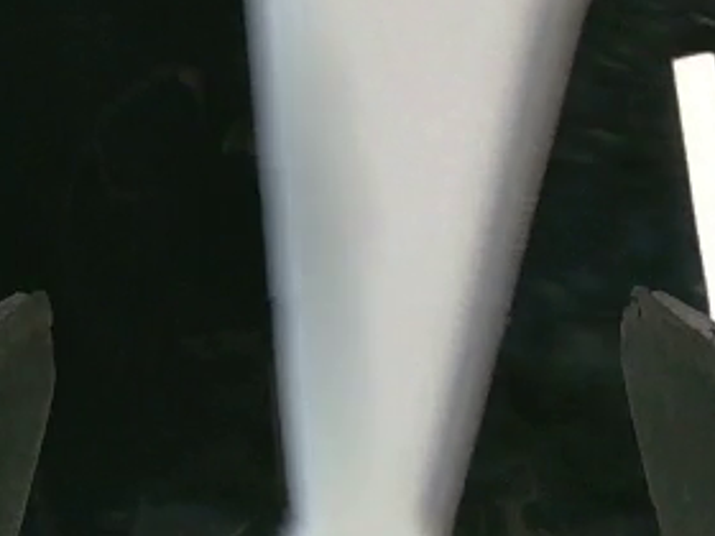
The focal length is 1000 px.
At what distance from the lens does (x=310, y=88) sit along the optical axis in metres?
0.217

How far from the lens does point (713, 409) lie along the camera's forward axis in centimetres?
11.4

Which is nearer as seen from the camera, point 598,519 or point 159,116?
point 159,116

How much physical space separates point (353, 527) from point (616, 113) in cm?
11.3

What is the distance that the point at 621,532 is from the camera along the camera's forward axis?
0.237m

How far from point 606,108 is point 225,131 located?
0.084 meters

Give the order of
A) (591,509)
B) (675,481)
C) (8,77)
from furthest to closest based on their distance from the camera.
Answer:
(591,509) > (8,77) > (675,481)

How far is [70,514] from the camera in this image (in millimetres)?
227

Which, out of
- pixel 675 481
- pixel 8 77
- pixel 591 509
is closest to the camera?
pixel 675 481

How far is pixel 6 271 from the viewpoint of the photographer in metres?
0.217

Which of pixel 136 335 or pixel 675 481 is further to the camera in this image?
pixel 136 335

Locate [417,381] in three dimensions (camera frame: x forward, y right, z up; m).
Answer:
(0.230, 0.013, -0.025)

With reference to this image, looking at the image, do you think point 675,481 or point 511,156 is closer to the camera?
point 675,481

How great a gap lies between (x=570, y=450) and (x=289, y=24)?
11.7 centimetres

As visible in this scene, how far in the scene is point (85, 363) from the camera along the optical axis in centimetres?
22.1

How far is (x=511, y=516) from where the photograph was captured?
0.772ft

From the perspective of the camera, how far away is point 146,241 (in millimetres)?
218

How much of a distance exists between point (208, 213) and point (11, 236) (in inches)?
1.71

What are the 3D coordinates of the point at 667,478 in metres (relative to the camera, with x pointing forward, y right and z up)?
(0.131, 0.040, -0.027)

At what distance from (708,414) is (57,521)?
0.161 m

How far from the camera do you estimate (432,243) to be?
0.224 metres

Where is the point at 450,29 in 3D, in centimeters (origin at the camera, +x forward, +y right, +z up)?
(21.7, 2.0, 5.4)
